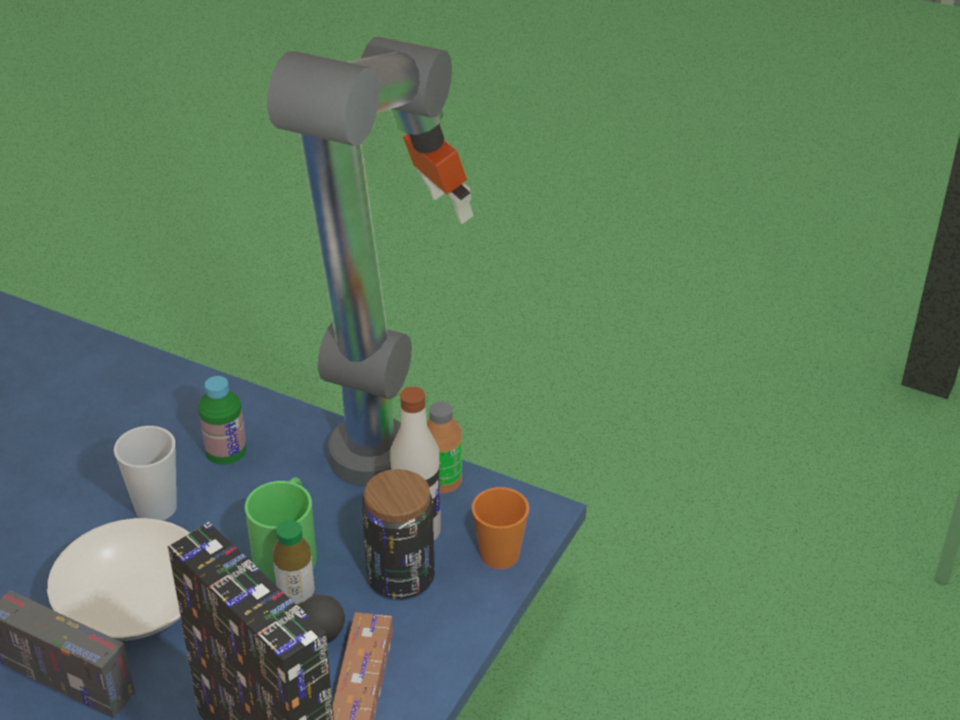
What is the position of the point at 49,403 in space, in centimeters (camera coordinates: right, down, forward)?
(-60.5, 6.1, 219.5)

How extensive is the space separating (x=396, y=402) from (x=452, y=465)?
4.268ft

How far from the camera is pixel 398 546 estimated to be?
1.852m

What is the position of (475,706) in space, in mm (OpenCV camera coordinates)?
(-8, 604, 2720)

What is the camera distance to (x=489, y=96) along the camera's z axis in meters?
4.287

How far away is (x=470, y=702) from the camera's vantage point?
8.946 ft

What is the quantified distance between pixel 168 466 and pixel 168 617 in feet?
0.638

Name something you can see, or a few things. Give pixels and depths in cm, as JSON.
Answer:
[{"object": "ball", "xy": [325, 614], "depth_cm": 183.5}, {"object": "box", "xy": [246, 637], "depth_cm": 154.5}]

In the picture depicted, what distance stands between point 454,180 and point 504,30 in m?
2.604

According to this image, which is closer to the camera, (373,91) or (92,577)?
(373,91)

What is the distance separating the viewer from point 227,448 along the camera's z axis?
2.083 m

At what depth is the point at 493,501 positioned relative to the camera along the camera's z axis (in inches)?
77.02

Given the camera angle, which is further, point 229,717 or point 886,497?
point 886,497

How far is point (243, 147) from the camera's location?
13.412 ft

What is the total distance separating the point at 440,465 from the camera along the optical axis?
2.027 meters

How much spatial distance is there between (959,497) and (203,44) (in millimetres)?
2647

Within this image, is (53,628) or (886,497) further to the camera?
(886,497)

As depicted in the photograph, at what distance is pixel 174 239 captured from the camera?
3.775 metres
